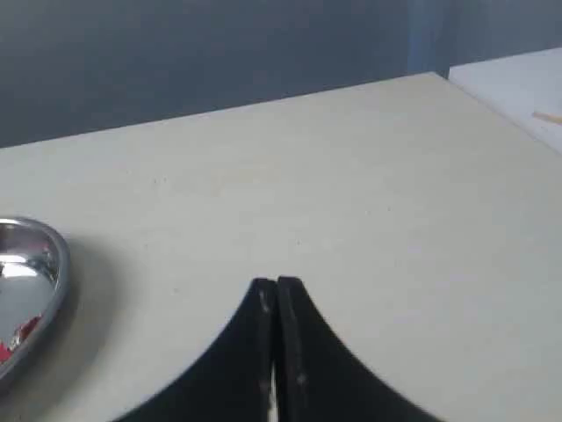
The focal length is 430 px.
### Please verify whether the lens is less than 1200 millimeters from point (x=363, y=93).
Yes

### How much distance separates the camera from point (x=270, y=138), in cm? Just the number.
54.5

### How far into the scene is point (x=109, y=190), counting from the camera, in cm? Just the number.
48.8

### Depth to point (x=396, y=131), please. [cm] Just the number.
52.5

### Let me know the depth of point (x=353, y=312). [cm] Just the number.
32.0

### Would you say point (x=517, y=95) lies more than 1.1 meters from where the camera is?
No

